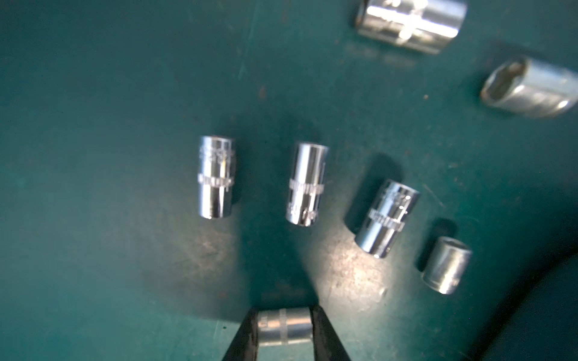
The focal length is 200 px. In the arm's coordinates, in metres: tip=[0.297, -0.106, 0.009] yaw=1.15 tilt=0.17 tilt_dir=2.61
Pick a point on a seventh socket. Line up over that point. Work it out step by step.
Seventh socket: pixel (283, 328)
Spot straight below the gripper: (286, 303)
Error right in the image ≈ -0.001 m
Error up in the image ≈ -0.005 m
Image right, in the arm's axes = (cos(yaw), sin(yaw)) = (cos(1.15), sin(1.15)) = (0.408, 0.913)
Image up, in the arm's axes = (-sin(yaw), cos(yaw)) = (-0.913, 0.408)
Move = error right · image right + error up · image up = -0.001 · (0.408, 0.913) + (-0.005) · (-0.913, 0.408) = (0.004, -0.003) m
Goal = tip + move = (0.297, -0.106) + (0.004, -0.003) = (0.301, -0.109) m
Length of the move = √(0.004² + (-0.003)²) = 0.005 m
Already lined up (within 0.02 m)? 0.005 < 0.02, so yes
